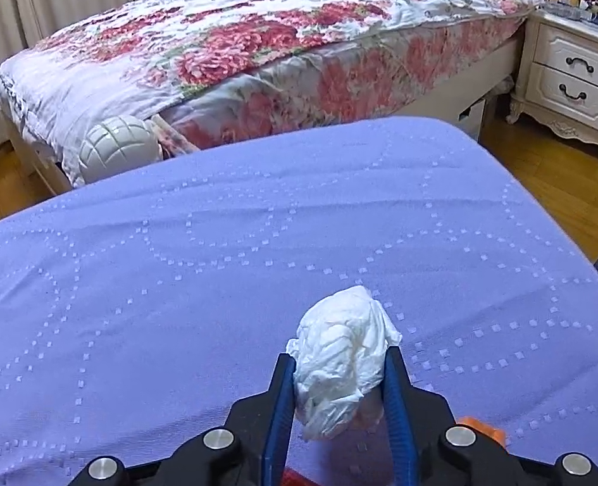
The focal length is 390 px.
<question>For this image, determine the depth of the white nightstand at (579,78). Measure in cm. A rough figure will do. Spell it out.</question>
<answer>One hundred sixteen centimetres</answer>
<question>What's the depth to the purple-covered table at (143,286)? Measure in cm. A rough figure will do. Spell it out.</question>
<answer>Twenty centimetres</answer>
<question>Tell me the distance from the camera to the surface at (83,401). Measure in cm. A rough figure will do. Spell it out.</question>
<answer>Sixteen centimetres</answer>
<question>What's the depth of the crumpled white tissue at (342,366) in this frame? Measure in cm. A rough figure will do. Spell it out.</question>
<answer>Ten centimetres</answer>
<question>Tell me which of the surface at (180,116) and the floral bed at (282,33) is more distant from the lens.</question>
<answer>The floral bed at (282,33)</answer>
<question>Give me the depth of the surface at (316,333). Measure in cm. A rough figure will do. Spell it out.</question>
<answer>Eleven centimetres</answer>
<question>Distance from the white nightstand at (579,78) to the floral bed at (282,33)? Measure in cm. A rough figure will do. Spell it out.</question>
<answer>One hundred thirty-four centimetres</answer>
